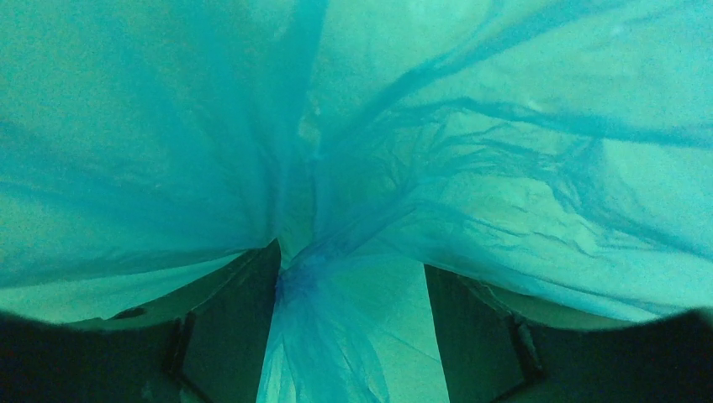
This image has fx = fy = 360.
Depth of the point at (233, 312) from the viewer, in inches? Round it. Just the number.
4
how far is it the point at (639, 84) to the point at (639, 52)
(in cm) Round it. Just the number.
1
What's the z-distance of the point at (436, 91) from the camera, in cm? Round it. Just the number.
13
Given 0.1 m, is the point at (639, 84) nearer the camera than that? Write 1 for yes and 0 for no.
0
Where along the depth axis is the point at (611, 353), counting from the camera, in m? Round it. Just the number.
0.05
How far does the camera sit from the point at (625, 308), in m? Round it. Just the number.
0.15
